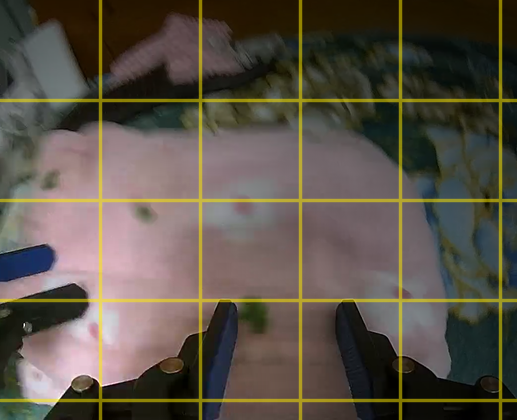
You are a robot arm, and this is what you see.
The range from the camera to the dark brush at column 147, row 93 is 401 mm.
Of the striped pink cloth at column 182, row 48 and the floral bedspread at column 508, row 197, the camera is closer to the floral bedspread.
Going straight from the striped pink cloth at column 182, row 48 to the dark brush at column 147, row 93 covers 102 mm.
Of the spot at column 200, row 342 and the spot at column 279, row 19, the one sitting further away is the spot at column 279, row 19.
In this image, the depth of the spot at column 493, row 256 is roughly 189 mm.
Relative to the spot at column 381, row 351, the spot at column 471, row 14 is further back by 277 mm.
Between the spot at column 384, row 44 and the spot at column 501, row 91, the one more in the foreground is the spot at column 501, row 91.
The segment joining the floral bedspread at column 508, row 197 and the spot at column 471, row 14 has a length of 401 mm.
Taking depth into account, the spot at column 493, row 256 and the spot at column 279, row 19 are 463 mm apart.
